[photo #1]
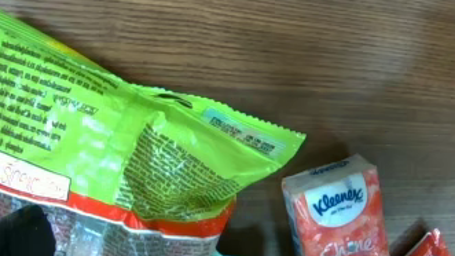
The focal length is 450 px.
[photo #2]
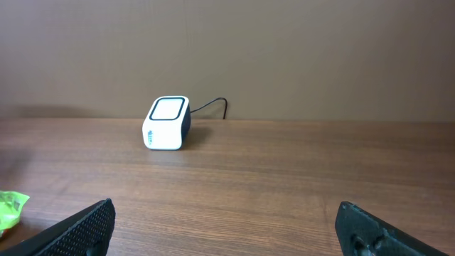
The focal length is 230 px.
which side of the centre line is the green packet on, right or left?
Left.
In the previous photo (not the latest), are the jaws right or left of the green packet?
Right.
